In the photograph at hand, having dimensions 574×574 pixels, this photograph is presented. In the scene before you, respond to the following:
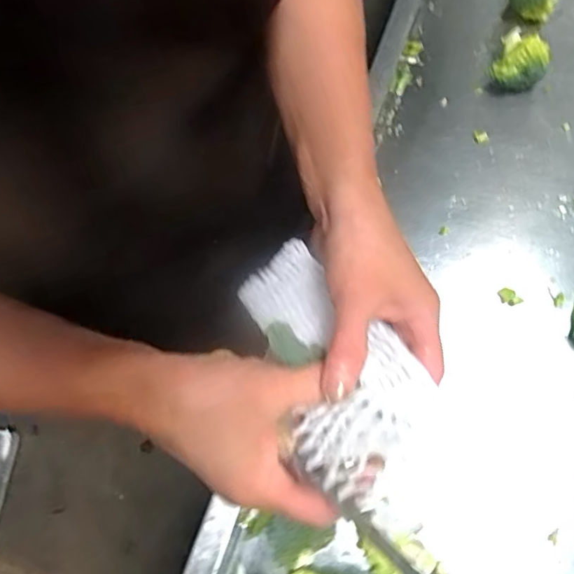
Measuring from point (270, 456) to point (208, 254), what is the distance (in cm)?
23.1

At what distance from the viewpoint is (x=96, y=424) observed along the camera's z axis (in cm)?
127.7

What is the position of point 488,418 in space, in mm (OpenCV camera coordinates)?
(177, 115, 464)

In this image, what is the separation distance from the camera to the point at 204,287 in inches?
18.81

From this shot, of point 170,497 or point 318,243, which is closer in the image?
point 318,243

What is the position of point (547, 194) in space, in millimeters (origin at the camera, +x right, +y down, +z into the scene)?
(252, -89, 491)

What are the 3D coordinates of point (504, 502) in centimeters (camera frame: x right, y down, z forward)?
(18.1, 17.8, 44.2)

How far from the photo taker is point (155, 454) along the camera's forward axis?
1.287 m

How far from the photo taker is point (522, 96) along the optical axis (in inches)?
20.51

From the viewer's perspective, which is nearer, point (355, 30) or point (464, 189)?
point (355, 30)

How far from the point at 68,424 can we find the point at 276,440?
109.7 centimetres

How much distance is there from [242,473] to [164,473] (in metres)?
1.063

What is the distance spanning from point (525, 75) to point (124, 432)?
44.07 inches

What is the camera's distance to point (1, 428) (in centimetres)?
125.8

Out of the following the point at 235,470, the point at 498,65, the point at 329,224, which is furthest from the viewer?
the point at 498,65

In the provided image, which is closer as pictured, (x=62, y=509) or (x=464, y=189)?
(x=464, y=189)

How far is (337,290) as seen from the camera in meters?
0.299

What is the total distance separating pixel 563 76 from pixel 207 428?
0.496 m

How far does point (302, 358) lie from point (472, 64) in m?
0.394

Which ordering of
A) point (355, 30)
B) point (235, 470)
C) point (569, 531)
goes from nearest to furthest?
1. point (235, 470)
2. point (355, 30)
3. point (569, 531)

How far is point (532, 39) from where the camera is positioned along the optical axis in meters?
0.474

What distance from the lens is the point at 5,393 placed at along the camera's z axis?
0.282m

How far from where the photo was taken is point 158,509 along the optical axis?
1.246m
